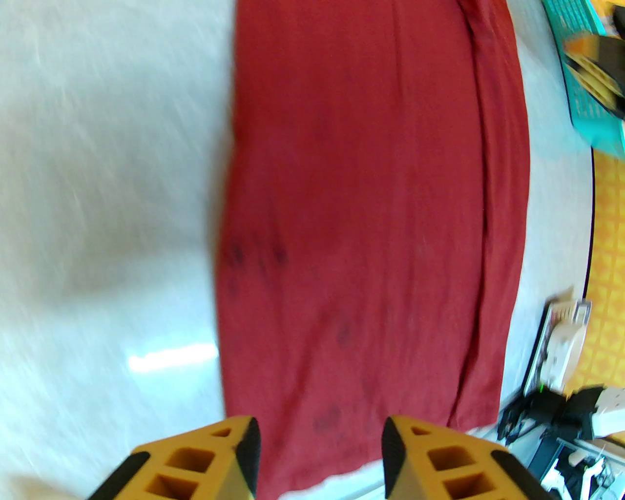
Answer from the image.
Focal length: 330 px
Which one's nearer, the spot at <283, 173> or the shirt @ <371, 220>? the spot at <283, 173>
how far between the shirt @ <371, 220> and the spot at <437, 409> 18.8cm
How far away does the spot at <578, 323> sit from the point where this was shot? 32.4cm
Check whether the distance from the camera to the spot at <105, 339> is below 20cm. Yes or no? yes
